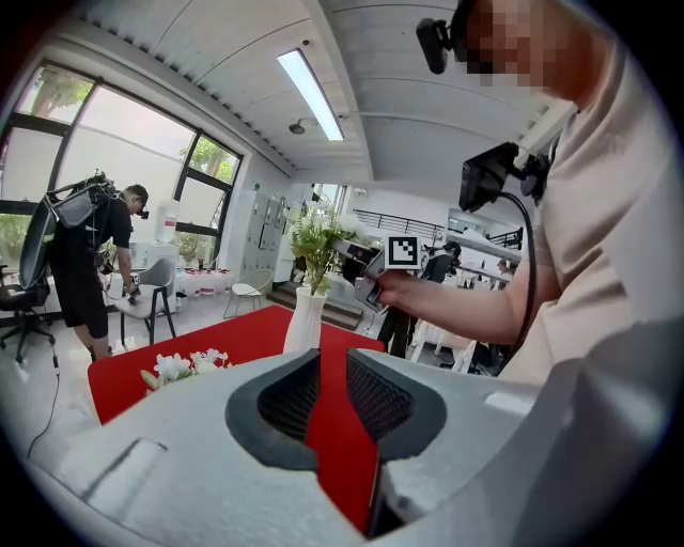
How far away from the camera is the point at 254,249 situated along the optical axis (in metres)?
2.595

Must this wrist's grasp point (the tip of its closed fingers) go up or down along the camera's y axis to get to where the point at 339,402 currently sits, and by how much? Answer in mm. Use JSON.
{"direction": "down", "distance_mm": 269}

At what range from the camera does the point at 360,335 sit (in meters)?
0.721

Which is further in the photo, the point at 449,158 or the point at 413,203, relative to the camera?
the point at 413,203

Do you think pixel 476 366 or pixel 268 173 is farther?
pixel 268 173

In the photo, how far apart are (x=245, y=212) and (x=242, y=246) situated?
570 mm

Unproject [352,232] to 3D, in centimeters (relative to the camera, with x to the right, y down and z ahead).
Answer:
(2.8, -7.6, 32.1)

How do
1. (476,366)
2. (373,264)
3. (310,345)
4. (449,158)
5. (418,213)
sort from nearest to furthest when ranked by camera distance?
(373,264), (310,345), (476,366), (449,158), (418,213)

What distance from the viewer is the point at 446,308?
10.63 inches

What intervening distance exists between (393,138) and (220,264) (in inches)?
137.01

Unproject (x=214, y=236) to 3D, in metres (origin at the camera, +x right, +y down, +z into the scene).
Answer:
(-2.288, -0.615, 2.526)

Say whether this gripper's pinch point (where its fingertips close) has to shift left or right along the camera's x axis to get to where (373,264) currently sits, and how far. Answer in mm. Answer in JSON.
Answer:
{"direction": "right", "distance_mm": 56}

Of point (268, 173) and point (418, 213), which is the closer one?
point (268, 173)

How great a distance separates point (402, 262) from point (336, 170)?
139.47 inches

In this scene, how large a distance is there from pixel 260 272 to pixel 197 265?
1.207 m

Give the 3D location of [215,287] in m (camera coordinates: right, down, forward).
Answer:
(-1.955, 0.288, 2.203)

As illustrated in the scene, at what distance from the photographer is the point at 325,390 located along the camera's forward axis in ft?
1.177

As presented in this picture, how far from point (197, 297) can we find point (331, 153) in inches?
129.25

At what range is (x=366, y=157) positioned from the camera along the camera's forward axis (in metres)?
2.178

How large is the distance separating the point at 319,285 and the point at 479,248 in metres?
3.121

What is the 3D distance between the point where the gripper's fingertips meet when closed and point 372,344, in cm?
63.1

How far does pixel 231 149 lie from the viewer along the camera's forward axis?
217.0cm

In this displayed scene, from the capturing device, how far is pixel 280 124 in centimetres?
190.0

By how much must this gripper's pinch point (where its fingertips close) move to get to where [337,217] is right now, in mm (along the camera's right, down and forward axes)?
(-10, -160, 208)

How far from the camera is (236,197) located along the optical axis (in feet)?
7.995

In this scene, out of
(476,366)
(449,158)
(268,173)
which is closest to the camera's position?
(476,366)

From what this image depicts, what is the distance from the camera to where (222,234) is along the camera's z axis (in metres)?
2.556
